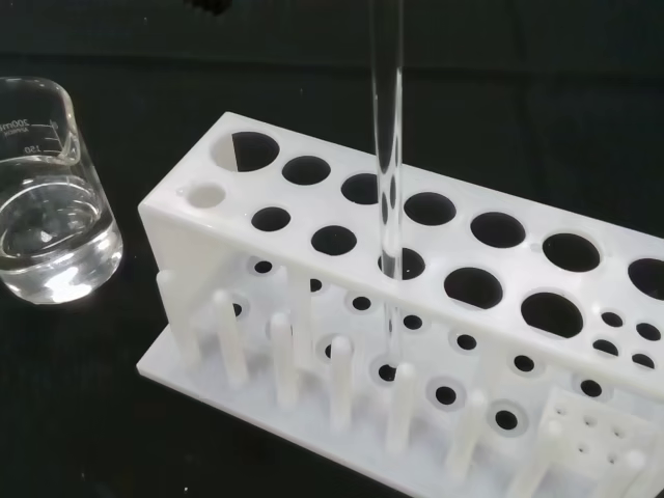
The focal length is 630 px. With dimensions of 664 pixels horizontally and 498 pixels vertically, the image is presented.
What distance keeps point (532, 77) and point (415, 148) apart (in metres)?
0.122

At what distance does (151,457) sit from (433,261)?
152 mm

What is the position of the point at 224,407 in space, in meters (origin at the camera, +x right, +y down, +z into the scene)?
(-0.051, 0.073, 0.293)

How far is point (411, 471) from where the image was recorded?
27.1cm

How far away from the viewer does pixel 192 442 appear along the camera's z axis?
28.6cm

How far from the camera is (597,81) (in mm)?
466

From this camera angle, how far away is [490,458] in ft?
0.895

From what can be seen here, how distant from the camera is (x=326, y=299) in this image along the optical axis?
0.331m

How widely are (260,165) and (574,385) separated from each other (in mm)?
179

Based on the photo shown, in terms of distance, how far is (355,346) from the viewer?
31.3 centimetres

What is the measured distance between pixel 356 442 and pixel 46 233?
0.176m

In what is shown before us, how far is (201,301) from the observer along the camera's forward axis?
30.5cm

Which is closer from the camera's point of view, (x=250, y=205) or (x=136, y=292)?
(x=250, y=205)

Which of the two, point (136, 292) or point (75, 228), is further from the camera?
point (136, 292)

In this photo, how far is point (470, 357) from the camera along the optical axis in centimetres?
30.8

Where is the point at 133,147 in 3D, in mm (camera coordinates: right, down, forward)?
(-132, -67, 418)

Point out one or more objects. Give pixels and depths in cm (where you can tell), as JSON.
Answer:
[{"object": "rack", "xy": [198, 249], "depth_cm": 28.2}, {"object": "rod", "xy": [388, 157]}]

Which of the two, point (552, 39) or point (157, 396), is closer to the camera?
point (157, 396)
